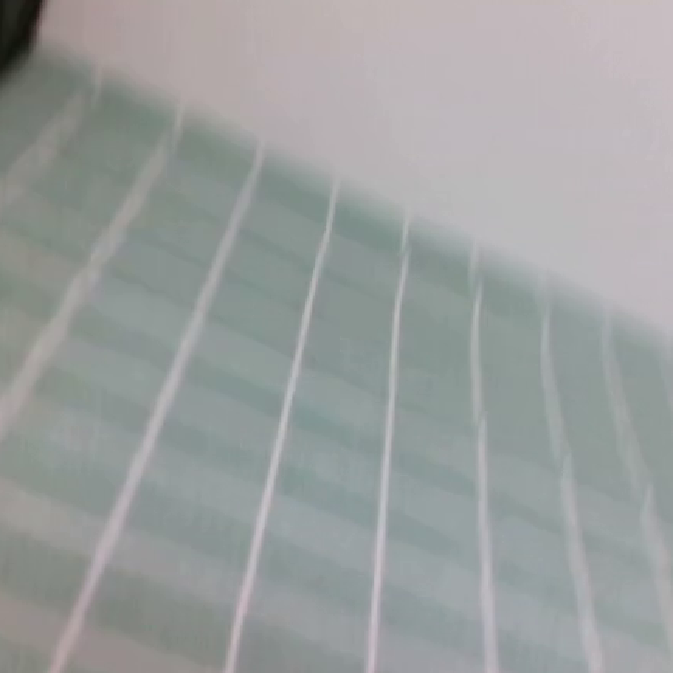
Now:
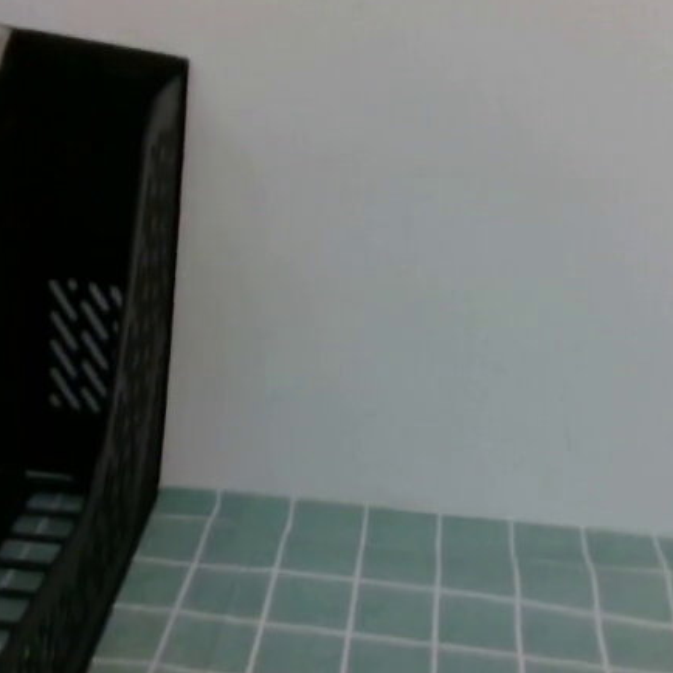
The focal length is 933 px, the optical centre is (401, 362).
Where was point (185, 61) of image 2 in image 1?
out of view
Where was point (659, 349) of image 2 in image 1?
[608, 90]
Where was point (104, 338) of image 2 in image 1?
out of view
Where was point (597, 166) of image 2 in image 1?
out of view
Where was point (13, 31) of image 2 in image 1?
out of view
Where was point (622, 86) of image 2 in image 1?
out of view
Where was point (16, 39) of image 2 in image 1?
out of view
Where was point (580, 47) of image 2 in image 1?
out of view
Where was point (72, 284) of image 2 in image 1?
out of view
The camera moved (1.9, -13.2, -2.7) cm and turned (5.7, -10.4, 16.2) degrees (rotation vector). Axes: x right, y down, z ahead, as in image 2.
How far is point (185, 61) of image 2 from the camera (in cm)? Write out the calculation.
Match in image 1: out of view, so can't triangulate
Depth: about 46.7 cm
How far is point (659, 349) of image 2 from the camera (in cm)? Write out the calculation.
Match in image 1: (608, 90)
Lens distortion: small
With the camera's turn undone = (608, 90) rotated by (-5.7, 10.4, -16.2) degrees = (709, 105)
Parallax in y = 105 - 349 = -244 px
Pixels from centre = 105 - 362 = -257 px
Depth = (focal length * move down - pixels from centre * move ahead) / parallax = (933 * (-13.2) - (-257) * (-2.7)) / (-244) = (-12315.6 - 693.9) / (-244) = -13009.5 / (-244) = 53.3 cm
